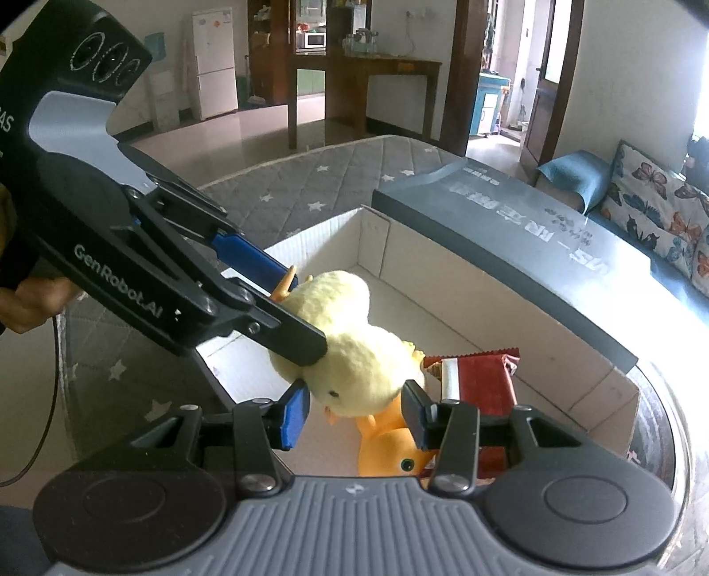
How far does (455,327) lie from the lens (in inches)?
10.71

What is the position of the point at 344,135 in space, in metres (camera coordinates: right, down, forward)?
(-0.082, -1.459, 2.563)

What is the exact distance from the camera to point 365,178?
480 millimetres

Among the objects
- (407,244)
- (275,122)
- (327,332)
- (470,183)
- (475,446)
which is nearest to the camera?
(475,446)

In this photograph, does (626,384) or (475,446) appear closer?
(475,446)

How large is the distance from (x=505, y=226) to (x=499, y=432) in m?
0.243

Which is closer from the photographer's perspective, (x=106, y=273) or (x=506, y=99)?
(x=106, y=273)

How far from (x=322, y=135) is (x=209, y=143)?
1.022m

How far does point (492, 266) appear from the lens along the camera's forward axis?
0.790 ft

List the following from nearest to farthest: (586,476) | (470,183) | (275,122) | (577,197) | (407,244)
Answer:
(586,476), (407,244), (470,183), (577,197), (275,122)

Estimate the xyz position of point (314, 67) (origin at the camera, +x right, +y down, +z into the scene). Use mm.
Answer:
(-260, -1592, 1771)

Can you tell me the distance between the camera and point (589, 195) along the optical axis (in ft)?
3.167

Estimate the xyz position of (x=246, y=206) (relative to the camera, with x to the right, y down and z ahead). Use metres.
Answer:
(-0.145, -0.135, 0.415)

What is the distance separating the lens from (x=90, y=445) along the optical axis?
7.08 inches

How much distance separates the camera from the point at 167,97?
283.9 centimetres

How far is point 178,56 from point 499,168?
3700mm

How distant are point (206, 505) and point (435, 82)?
8.383ft

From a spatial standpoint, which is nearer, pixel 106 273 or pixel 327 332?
pixel 106 273

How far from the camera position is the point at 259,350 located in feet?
0.829

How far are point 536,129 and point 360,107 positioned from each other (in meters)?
1.540

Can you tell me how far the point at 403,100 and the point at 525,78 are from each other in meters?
2.257

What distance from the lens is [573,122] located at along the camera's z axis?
1.369 meters

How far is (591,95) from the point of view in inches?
46.44
